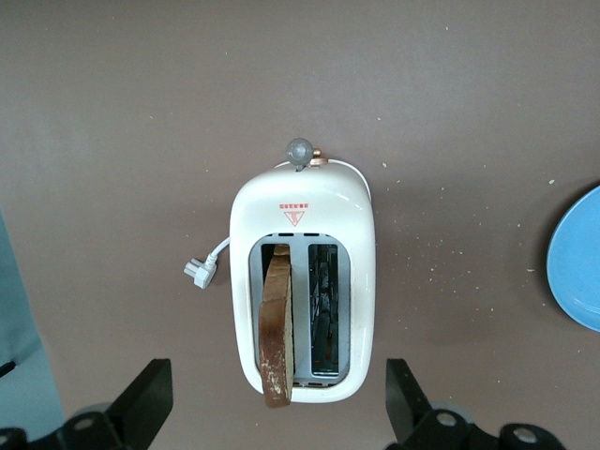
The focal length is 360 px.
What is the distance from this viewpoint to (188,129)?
0.459m

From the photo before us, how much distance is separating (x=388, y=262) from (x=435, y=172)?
12.7 cm

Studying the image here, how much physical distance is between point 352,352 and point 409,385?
210mm

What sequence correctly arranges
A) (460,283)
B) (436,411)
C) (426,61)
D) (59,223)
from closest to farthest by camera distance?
(436,411) → (426,61) → (460,283) → (59,223)

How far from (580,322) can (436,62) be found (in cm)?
35.7

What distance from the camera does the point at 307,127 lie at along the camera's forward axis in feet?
1.451

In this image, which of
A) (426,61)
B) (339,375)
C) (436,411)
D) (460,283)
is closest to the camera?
(436,411)

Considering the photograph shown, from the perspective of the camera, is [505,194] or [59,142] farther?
[59,142]

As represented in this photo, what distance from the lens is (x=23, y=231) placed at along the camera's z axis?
0.520 metres

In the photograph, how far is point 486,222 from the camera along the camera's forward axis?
0.444 m

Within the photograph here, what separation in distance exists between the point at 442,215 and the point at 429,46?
19.5 centimetres

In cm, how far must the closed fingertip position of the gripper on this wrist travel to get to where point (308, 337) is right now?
17.4

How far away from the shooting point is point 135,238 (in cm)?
50.3

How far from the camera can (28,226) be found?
51.8 centimetres

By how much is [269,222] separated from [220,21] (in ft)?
0.903

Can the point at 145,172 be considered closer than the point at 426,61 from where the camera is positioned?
No

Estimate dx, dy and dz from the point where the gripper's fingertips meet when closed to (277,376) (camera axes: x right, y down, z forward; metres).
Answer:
(-0.009, 0.045, 0.099)

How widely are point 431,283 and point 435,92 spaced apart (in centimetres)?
23.5

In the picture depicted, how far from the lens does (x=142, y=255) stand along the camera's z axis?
1.669ft

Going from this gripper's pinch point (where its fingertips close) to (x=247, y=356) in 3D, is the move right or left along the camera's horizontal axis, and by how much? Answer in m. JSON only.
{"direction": "left", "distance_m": 0.041}

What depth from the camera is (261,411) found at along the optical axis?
0.548 meters

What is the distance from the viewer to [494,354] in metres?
0.483

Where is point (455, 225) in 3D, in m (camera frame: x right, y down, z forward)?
(0.189, -0.005, 0.450)

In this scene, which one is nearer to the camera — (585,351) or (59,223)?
(585,351)

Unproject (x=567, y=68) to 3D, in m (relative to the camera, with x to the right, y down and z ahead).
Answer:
(0.290, -0.176, 0.396)

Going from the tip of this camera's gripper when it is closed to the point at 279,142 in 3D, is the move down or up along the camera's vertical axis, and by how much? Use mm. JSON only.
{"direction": "up", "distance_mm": 170}

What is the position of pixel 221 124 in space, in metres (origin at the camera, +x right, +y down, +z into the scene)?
(-0.102, -0.131, 0.453)
